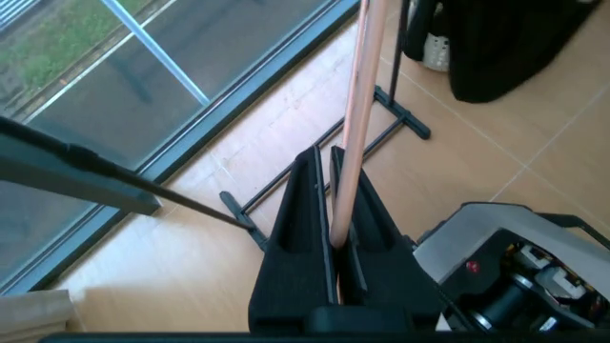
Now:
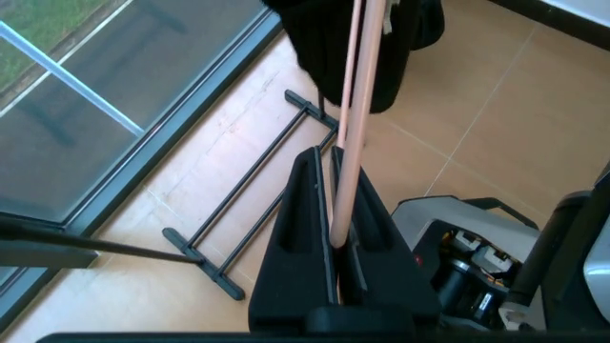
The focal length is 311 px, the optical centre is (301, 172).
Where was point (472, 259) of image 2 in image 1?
[535, 278]
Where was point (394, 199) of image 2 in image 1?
[454, 200]
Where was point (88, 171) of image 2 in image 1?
[161, 128]
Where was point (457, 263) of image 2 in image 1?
[519, 278]
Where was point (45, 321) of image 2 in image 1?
[113, 255]
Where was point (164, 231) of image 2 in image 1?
[221, 194]
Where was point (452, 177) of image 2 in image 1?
[525, 186]
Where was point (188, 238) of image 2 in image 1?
[242, 204]
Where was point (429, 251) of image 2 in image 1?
[489, 260]
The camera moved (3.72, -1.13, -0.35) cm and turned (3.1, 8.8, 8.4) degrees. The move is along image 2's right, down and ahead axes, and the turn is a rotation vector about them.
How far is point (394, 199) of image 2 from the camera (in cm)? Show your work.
Match in image 1: (454, 200)
Lens distortion: small
Without the rotation = (454, 200) rotated by (-3.1, -8.8, -8.4) degrees = (403, 197)
Parallax in x = 403 - 394 = 9 px, too small to triangulate
Depth by eye ≈ 116.0 cm
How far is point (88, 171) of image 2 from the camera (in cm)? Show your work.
Match in image 1: (161, 128)
Lens distortion: small
Without the rotation = (161, 128) rotated by (-3.1, -8.8, -8.4) degrees = (95, 168)
Parallax in x = 95 - 88 = 7 px, too small to triangulate
Depth by eye ≈ 115.9 cm
